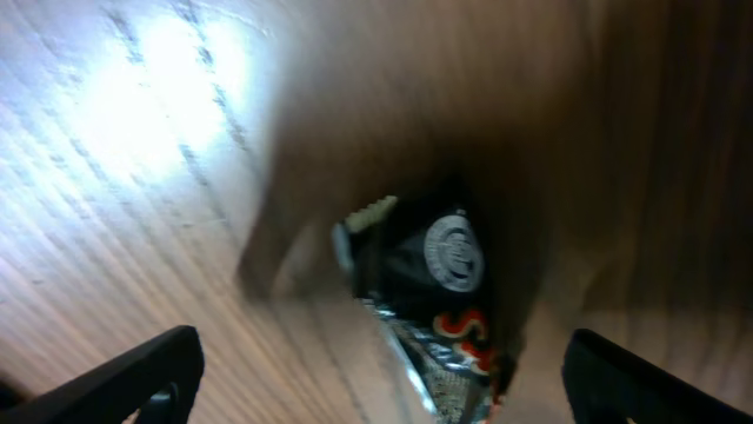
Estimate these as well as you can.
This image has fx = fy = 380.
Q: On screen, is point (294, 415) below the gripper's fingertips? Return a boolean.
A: true
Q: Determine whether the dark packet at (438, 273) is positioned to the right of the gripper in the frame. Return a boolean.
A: true
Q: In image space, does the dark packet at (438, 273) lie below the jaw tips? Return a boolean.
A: false
